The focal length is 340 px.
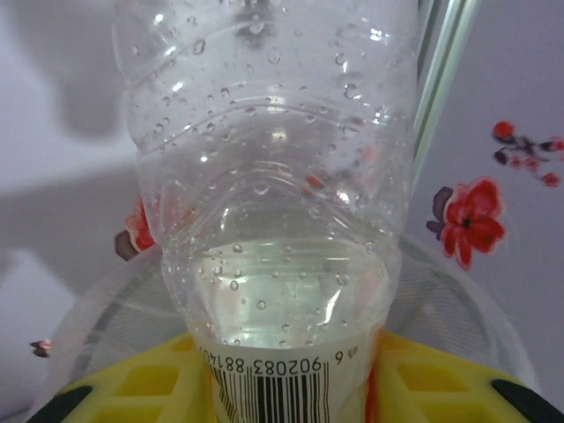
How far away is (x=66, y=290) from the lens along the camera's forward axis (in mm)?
349

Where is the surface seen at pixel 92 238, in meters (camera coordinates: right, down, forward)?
(-0.181, 0.025, 0.322)

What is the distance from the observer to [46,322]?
0.366 meters

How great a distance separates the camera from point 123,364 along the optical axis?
73 millimetres

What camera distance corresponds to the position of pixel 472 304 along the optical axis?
0.220m

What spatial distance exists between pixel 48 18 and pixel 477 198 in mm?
381

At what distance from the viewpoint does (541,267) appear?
30.4cm

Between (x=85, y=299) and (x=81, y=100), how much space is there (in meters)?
0.140

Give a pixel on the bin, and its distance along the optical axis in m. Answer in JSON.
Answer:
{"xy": [458, 300], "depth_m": 0.231}

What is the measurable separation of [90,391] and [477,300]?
0.224m

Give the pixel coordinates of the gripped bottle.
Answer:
(273, 176)

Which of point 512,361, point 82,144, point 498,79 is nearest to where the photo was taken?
point 512,361

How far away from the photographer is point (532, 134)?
0.276 metres

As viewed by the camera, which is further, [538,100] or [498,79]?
[498,79]

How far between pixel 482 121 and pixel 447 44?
7.6 centimetres

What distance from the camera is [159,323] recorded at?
0.246 m

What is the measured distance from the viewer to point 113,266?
0.355m

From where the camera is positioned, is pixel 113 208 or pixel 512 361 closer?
pixel 512 361

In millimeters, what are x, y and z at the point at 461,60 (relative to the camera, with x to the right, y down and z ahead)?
(163, -140, 314)
